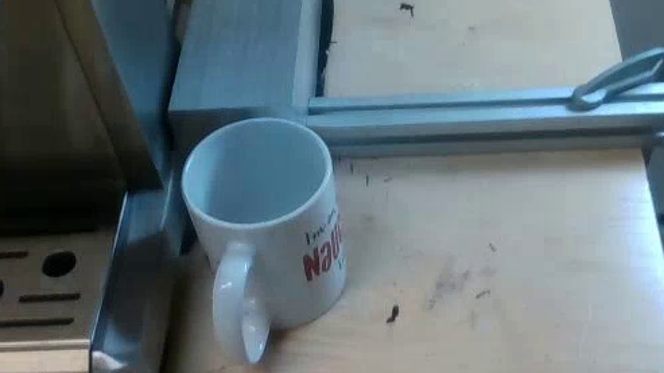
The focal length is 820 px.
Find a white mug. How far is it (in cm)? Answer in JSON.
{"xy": [267, 230], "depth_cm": 42.1}
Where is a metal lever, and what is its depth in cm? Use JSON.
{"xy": [625, 74], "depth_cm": 53.7}
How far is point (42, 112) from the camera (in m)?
0.466
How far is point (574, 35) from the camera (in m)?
0.633
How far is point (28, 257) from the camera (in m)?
0.476
